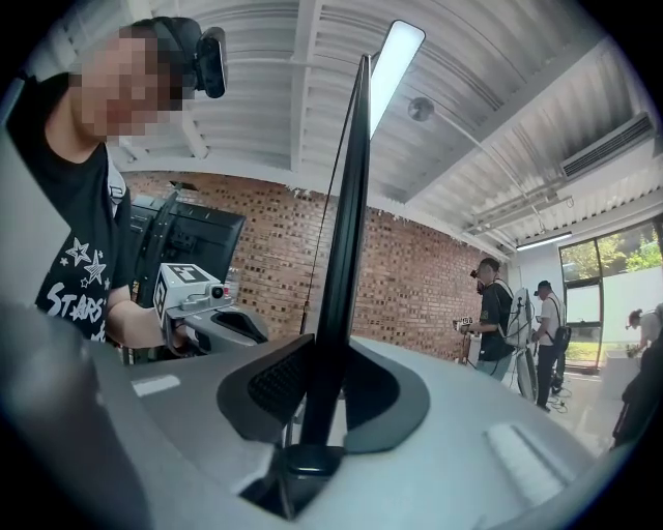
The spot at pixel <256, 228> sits 151 cm from the camera.
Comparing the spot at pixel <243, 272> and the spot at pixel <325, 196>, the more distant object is the spot at pixel <325, 196>.
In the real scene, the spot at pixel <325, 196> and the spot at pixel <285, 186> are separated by 47 cm, point to point.
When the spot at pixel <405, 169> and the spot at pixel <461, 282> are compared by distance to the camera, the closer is the spot at pixel <405, 169>.
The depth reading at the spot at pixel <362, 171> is 10 cm.
